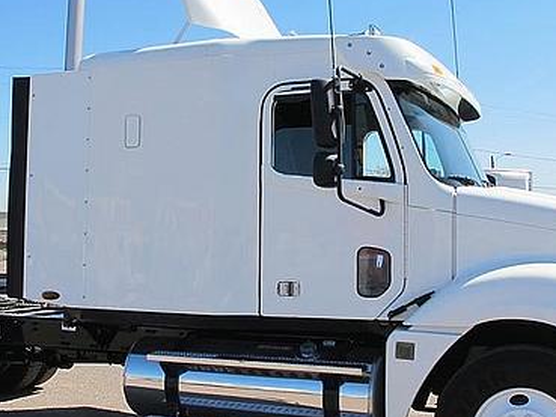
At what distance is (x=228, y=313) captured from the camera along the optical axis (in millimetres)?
6085

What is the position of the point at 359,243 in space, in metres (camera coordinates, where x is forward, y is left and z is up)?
(5.78, -0.56, -0.24)

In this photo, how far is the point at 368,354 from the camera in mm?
5758

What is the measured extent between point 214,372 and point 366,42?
2.55 m

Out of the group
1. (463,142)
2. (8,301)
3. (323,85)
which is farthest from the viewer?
(8,301)

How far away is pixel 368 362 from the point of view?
5.61 m

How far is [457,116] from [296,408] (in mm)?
2663

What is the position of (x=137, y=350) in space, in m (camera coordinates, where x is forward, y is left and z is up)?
(6.32, 1.06, -1.07)

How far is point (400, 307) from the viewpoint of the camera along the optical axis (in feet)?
18.6

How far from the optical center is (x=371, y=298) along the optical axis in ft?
18.9

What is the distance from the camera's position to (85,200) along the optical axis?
6.54 m

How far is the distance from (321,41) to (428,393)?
2.55 metres

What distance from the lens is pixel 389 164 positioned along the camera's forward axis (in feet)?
18.7

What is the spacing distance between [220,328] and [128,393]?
83 centimetres

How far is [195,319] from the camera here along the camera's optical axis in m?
6.24

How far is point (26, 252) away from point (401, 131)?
316 centimetres

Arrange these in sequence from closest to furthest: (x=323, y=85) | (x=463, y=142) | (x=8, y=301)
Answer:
1. (x=323, y=85)
2. (x=463, y=142)
3. (x=8, y=301)

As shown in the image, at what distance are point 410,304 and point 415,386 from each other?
1.86 feet

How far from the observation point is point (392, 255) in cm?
571

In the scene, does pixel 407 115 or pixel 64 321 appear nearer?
pixel 407 115

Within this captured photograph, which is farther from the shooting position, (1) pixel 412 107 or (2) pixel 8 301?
(2) pixel 8 301

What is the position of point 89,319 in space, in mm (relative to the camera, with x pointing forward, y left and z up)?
(6592, 1491, -883)

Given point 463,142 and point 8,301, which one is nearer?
point 463,142
